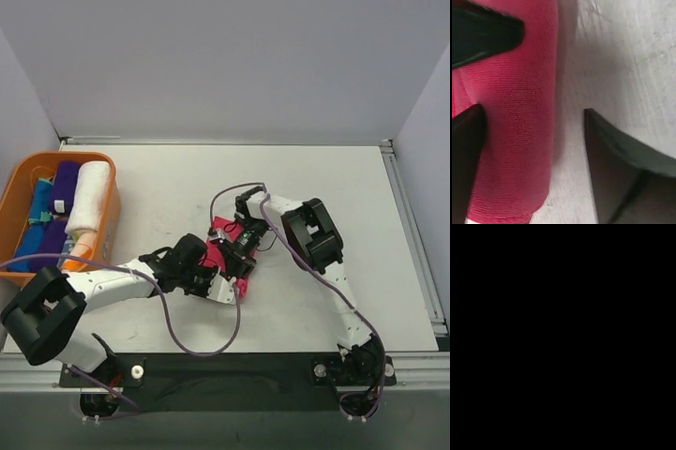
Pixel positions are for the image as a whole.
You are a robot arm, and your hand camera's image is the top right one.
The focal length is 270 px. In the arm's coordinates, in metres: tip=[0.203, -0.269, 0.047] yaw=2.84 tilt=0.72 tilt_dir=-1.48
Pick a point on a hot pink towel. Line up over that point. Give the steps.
Hot pink towel: pixel (520, 86)
Where the gripper would land: (533, 113)
Offset right in the image ~ -0.004 m
Offset up in the image ~ 0.017 m
Image right, in the arm's axes = (cos(yaw), sin(yaw)) = (cos(2.84), sin(2.84)) = (-0.955, 0.297)
Image up, in the arm's axes = (-sin(yaw), cos(yaw)) = (-0.297, -0.955)
Move = offset right * image right + offset up * image up = -0.004 * (-0.955, 0.297) + 0.017 * (-0.297, -0.955) = (-0.001, -0.017) m
New position = tip + move = (0.203, -0.269) + (-0.001, -0.017) = (0.202, -0.286) m
Length of the move = sqrt((-0.001)**2 + (-0.017)**2) = 0.017 m
Lined up already (within 0.02 m)? 0.017 < 0.02, so yes
